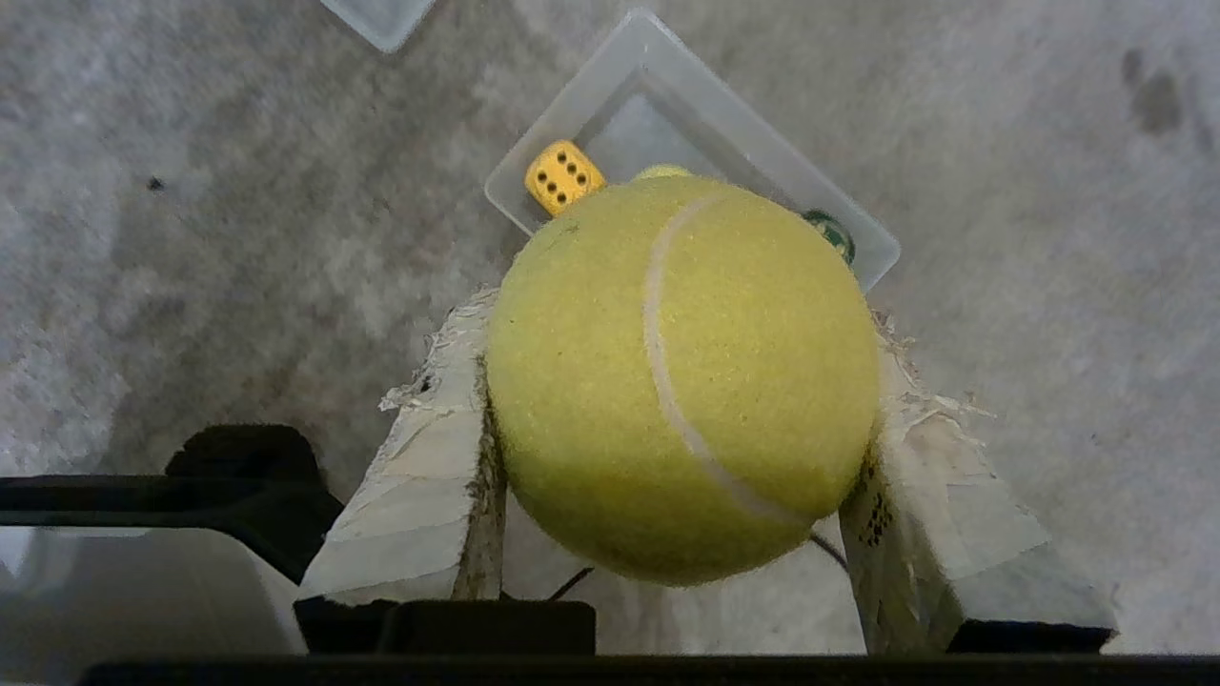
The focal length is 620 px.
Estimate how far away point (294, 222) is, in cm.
54.4
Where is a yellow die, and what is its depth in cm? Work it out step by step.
Pixel: (565, 178)
Endpoints: (532, 195), (587, 158)
Size in the image = √((587 − 532)² + (195 − 158)²) = 66 px
Real size ≈ 5.2 cm
Distance = focal length × real size ÷ size in the image = 620 × 5.2 ÷ 66 = 48.8 cm
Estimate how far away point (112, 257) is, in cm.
55.7
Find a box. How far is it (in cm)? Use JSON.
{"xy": [723, 125], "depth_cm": 49.6}
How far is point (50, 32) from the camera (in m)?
0.542
